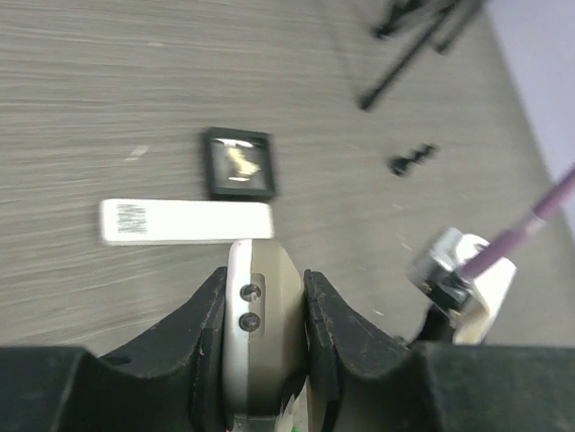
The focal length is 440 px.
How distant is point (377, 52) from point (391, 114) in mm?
97

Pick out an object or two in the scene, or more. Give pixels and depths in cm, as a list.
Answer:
- remote control [259,338]: 10.5 cm

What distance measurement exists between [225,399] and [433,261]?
156mm

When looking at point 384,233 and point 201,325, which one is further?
point 384,233

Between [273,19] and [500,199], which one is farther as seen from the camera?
[500,199]

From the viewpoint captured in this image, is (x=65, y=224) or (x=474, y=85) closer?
(x=65, y=224)

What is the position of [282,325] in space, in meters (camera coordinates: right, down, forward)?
(-0.001, 0.027, 0.107)

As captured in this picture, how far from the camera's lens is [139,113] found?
409 millimetres

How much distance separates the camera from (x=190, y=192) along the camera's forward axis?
409 mm

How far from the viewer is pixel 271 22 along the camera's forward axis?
530 mm

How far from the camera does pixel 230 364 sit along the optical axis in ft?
0.34

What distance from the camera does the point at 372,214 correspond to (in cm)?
51.7

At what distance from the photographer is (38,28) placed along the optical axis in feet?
1.27

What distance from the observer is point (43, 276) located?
1.073 ft

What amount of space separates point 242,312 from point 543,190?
0.75 meters

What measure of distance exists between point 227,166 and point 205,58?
130mm

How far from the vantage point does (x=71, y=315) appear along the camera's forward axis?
32.8cm

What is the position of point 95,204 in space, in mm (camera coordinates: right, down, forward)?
(-162, -9, 363)
